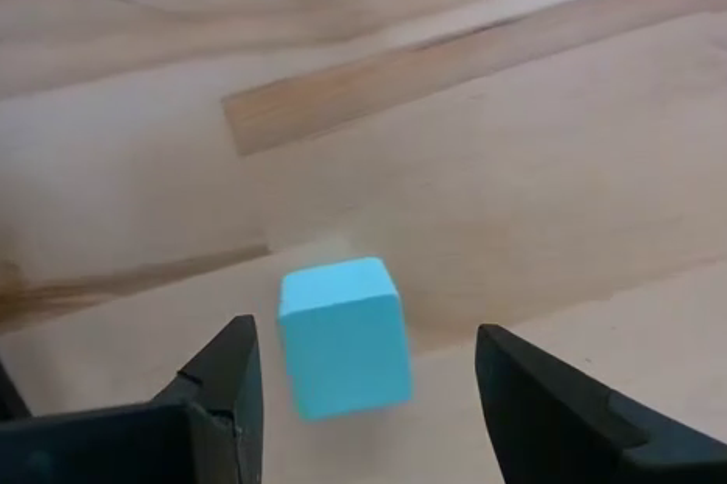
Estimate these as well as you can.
[request] How far should the jaws open to grab the teal block? Report lengths in cm.
[reply] 2.8
[request] I need the length of the teal block. Report lengths in cm.
[reply] 4.1
[request] Tell me the distance between the camera and the teal block. Report lengths in cm.
[reply] 11.9
